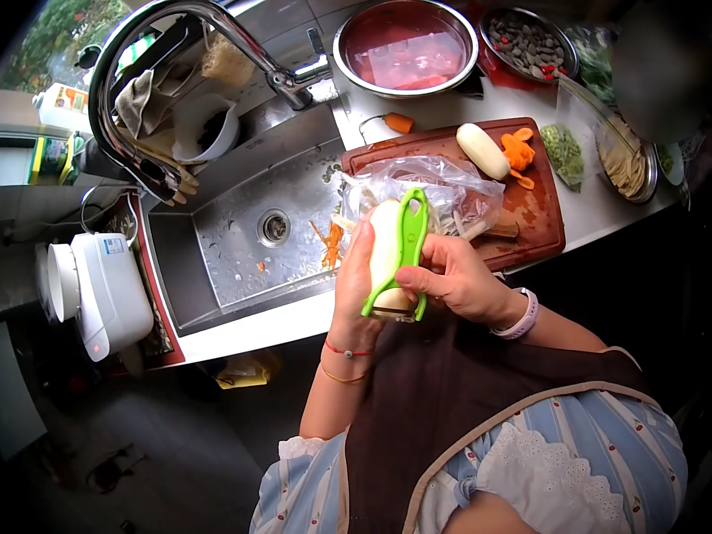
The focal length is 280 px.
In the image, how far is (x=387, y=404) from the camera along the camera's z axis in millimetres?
244

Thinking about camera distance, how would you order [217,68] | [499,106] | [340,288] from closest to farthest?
[340,288] < [217,68] < [499,106]

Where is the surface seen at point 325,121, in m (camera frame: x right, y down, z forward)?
(-0.079, -0.354, 0.602)

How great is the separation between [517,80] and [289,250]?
2.395 feet

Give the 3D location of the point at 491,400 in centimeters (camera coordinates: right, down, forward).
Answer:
(11.2, 11.4, 19.1)

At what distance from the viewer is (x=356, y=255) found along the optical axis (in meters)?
0.290

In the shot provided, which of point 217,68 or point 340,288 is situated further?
point 217,68

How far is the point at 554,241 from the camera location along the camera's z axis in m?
0.426

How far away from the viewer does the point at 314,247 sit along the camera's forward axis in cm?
75.9

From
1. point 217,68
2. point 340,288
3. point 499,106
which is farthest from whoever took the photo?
point 499,106

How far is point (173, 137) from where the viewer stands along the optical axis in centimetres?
44.6

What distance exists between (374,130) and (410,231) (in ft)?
1.092

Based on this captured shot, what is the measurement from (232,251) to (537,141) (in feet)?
2.843

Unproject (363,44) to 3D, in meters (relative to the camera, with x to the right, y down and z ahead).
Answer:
(0.005, -0.419, 0.391)

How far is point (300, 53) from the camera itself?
17.64 inches

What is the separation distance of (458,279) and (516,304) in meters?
0.072

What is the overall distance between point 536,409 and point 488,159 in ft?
1.241

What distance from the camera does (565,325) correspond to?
0.235 meters

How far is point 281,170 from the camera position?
0.742 meters

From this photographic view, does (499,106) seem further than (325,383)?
Yes

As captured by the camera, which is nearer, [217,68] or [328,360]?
[328,360]

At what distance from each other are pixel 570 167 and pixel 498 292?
0.402 m

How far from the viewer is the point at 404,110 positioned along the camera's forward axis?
46.7cm
